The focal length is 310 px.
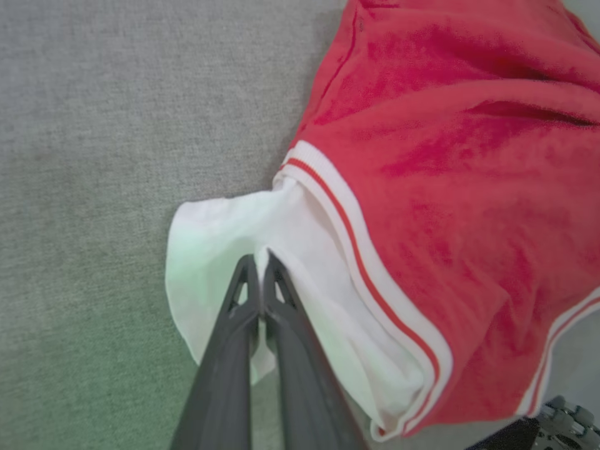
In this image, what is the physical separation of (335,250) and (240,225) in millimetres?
41

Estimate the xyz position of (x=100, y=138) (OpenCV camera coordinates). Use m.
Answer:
(-0.076, -0.033, 0.106)

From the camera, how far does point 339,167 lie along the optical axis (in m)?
0.130

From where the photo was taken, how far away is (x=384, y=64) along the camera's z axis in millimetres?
145

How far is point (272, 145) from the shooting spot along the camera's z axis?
12.8cm

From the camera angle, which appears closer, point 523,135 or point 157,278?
point 157,278

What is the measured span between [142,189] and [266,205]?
0.154ft

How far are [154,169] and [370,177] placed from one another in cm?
9.0

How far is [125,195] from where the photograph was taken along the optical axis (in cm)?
10.5

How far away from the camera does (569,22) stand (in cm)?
20.9

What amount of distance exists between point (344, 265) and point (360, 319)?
2.2cm

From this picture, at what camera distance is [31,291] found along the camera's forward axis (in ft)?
0.296

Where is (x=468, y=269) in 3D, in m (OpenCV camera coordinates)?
(0.075, 0.020, 0.146)

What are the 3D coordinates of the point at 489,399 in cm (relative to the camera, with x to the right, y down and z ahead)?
(8.9, 8.3, 15.4)

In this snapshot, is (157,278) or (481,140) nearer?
(157,278)

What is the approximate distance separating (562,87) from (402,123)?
0.321 ft

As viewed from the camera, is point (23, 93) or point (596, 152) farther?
point (596, 152)

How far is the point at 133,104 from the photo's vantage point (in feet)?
0.370

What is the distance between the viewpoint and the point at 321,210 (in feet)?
0.410

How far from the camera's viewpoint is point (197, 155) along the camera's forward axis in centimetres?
11.7

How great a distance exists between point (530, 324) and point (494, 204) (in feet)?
0.204
